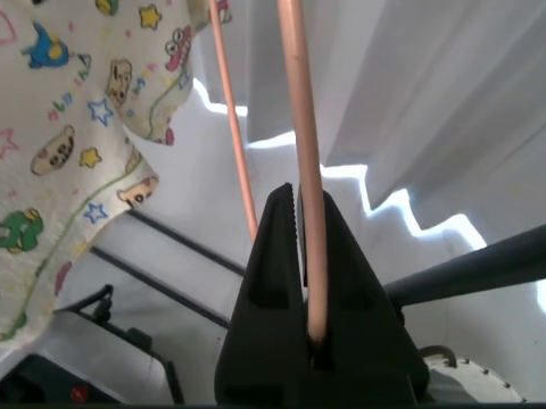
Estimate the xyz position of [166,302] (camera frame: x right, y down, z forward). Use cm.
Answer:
(-30.0, 27.6, 103.3)

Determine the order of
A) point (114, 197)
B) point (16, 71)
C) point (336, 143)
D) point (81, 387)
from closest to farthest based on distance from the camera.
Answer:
point (16, 71) < point (114, 197) < point (81, 387) < point (336, 143)

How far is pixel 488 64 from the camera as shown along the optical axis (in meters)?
0.62

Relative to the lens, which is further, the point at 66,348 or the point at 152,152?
the point at 152,152

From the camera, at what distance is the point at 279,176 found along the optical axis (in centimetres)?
117.6

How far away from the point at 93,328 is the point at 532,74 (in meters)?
0.96

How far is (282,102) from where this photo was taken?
1.20m

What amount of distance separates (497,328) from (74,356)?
1.11 m

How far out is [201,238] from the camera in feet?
3.61

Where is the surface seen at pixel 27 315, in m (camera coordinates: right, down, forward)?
(-0.245, 0.111, 0.360)

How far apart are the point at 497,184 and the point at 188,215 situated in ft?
2.78

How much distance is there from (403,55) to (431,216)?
22.42 inches

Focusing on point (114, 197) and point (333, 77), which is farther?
point (333, 77)

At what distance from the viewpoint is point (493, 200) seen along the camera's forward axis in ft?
3.21

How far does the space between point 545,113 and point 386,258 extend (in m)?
0.56

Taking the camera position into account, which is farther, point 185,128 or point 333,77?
point 185,128

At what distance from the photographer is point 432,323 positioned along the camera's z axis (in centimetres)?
106.6

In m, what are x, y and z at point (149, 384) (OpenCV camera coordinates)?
(-0.246, 0.359, 0.726)

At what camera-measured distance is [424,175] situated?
3.239ft

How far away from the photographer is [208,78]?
126.8 centimetres

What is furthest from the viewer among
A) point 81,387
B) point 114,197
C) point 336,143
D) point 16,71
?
point 336,143

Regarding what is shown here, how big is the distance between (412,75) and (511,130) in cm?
23.1

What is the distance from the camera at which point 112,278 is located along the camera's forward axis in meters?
1.04
